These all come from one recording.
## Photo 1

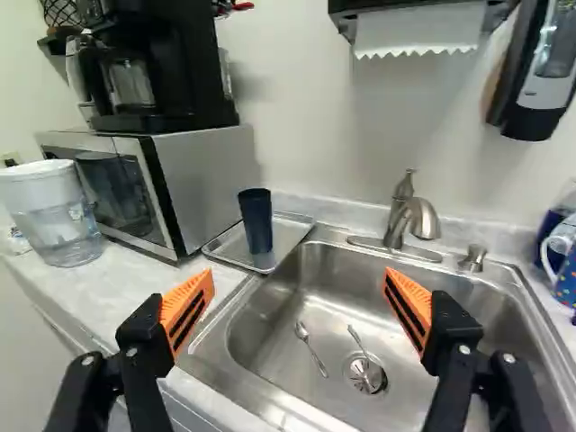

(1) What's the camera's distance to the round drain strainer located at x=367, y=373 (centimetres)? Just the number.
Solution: 52.7
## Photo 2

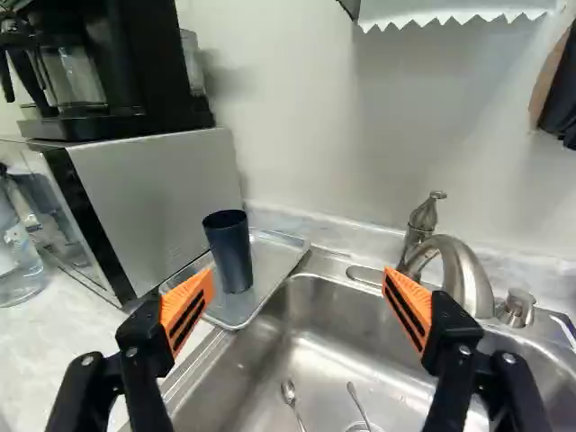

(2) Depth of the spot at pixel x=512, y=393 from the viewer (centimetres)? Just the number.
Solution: 8.3
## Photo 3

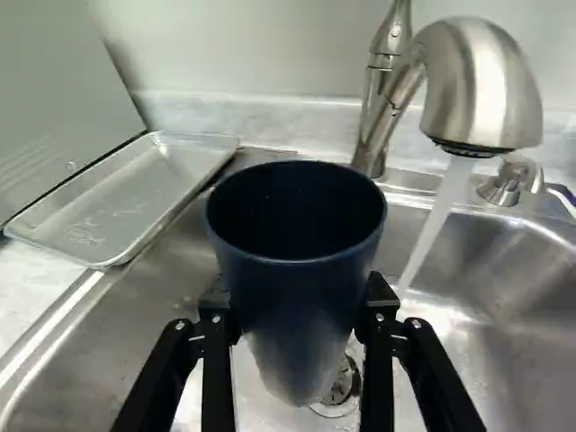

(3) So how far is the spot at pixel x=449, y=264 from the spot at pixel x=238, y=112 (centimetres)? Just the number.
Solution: 47.2
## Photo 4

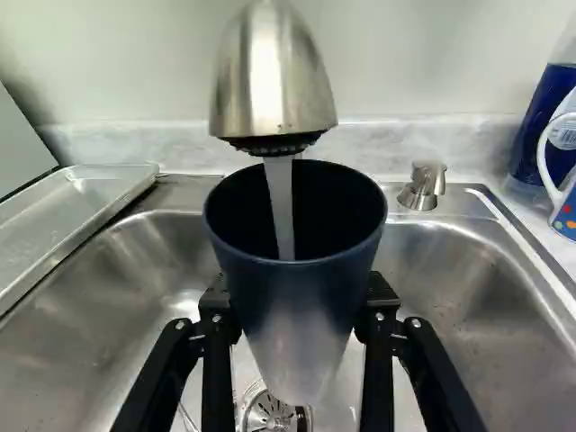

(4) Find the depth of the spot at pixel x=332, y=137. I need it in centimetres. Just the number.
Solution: 35.3
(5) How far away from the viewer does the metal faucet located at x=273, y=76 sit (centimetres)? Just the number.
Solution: 7.5
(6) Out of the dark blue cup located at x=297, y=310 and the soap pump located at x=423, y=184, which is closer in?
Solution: dark blue cup
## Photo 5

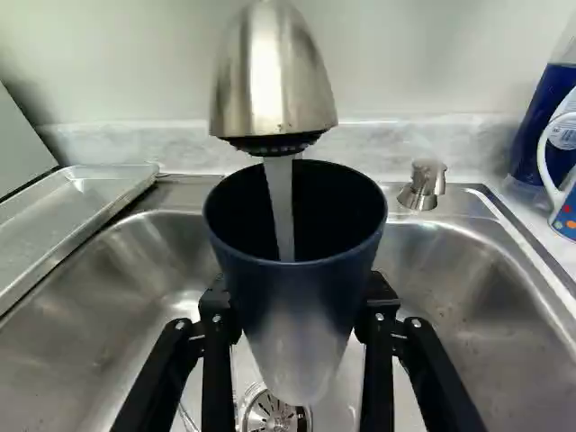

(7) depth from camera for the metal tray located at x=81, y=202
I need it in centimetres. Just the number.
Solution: 36.8
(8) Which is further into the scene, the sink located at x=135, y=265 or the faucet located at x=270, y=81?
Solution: sink
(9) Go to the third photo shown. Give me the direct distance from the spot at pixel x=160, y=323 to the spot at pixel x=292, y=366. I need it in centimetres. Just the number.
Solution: 29.1
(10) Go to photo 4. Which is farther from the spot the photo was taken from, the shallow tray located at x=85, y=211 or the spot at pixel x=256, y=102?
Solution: shallow tray located at x=85, y=211
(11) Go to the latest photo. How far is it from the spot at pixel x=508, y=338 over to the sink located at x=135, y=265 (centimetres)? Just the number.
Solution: 50.0
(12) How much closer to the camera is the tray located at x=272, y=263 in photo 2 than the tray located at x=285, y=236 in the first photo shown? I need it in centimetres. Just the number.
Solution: 12.3
